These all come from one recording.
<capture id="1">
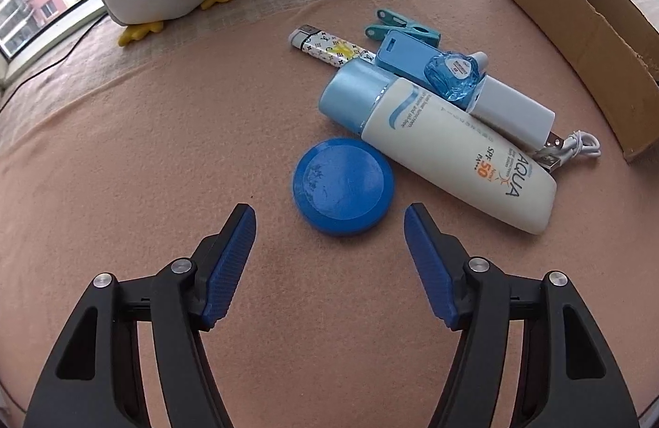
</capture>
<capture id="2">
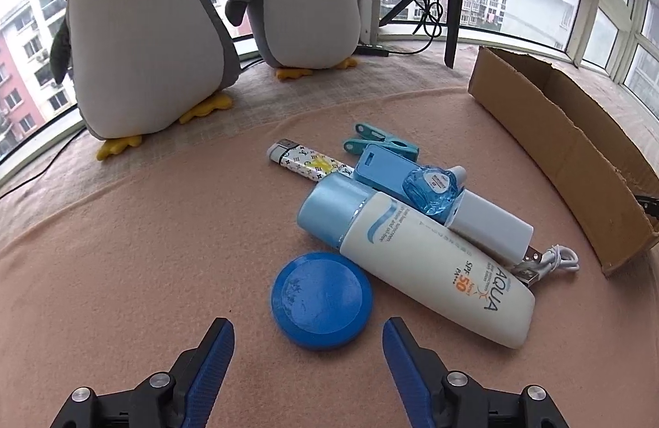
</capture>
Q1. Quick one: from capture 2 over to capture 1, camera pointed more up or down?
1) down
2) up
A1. 1

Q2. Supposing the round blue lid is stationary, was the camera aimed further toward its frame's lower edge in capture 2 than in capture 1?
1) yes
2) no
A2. 2

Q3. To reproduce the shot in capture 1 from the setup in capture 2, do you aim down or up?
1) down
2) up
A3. 1

